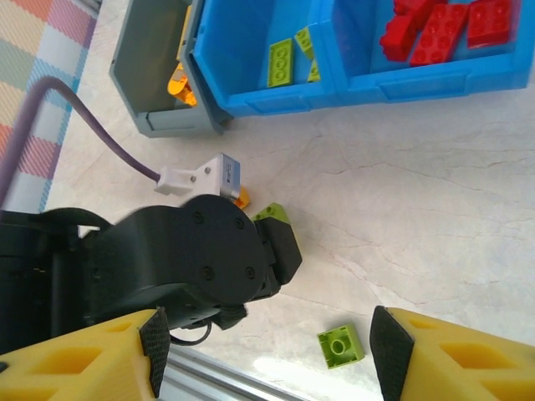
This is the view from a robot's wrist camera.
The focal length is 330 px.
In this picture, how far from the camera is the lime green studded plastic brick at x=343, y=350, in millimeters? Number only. 298
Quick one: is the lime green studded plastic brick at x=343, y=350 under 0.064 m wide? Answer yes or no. yes
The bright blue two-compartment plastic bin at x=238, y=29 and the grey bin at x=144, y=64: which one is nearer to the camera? bright blue two-compartment plastic bin
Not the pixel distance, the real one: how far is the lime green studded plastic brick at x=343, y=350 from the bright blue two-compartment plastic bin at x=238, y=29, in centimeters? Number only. 38.3
